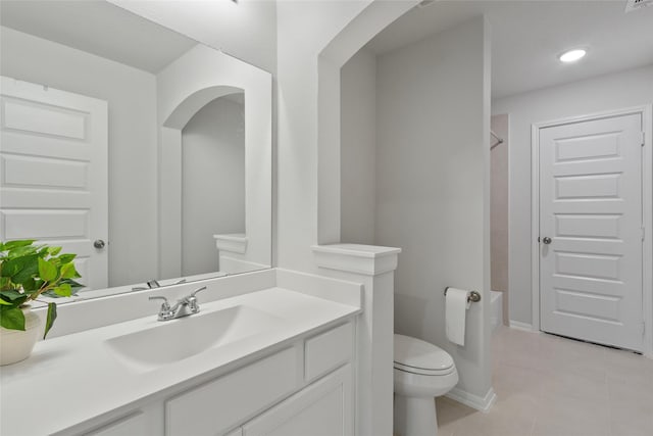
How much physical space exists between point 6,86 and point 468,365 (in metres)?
2.58

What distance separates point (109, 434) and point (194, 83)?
4.28 ft

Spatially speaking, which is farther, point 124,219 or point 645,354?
point 645,354

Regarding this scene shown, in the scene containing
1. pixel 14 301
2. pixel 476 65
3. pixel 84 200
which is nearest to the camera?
pixel 14 301

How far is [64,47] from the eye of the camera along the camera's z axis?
1.06 m

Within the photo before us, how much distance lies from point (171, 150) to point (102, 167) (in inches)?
10.6

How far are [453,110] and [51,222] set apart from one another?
2166 millimetres

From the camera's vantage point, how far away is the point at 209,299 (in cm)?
140

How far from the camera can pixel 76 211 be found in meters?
1.09

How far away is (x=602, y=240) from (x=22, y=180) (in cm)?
398

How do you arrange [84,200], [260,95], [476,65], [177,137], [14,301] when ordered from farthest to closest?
[476,65] > [260,95] > [177,137] > [84,200] > [14,301]

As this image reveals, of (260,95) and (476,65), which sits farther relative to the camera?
(476,65)

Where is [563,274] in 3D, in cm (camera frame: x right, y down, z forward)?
(234, 55, 305)

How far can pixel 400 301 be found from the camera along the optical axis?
2.35 metres

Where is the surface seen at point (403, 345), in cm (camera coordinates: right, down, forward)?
(46, 75, 183)

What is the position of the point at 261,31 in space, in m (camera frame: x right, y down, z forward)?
(-0.34, -0.98, 1.63)

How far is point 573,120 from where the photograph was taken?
9.71ft

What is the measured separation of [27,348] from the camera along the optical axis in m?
0.85

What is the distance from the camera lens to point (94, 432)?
64cm

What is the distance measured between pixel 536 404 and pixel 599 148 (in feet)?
7.65

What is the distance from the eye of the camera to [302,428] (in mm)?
1076

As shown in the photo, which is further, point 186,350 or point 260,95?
point 260,95

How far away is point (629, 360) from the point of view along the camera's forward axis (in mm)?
2602
